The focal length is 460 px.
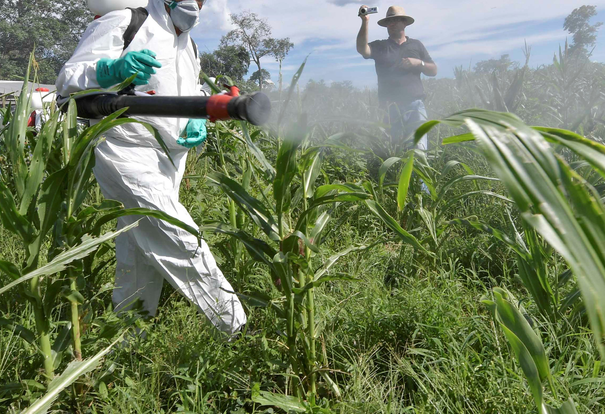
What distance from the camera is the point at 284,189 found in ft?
5.17

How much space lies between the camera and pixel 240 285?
2.58 metres

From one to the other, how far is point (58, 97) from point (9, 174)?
4.62 feet

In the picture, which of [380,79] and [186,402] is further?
[380,79]

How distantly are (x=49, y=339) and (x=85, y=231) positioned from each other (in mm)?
333

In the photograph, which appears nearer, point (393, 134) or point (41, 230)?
point (41, 230)

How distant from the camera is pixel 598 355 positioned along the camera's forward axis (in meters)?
1.56

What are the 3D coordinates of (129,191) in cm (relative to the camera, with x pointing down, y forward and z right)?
(-8, 228, -78)

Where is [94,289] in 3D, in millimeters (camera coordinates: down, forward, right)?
(289, 1901, -753)

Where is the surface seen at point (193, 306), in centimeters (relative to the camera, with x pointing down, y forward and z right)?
(47, 248, -52)

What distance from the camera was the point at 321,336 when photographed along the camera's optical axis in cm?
179

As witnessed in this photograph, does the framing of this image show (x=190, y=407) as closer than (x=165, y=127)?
Yes

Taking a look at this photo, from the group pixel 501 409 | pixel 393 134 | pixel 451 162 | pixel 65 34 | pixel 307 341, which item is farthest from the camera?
pixel 65 34

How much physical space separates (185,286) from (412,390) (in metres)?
1.08

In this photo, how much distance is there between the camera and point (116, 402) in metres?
1.71

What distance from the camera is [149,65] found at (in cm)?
209

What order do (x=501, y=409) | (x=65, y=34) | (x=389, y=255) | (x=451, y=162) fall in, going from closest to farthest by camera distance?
(x=501, y=409)
(x=451, y=162)
(x=389, y=255)
(x=65, y=34)

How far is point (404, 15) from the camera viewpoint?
4.42 m

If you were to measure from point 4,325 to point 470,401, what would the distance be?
134 centimetres

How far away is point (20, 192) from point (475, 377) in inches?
60.1

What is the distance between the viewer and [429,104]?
512 centimetres

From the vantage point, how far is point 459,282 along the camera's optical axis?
2197 mm

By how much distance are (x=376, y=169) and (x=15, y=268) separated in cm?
311
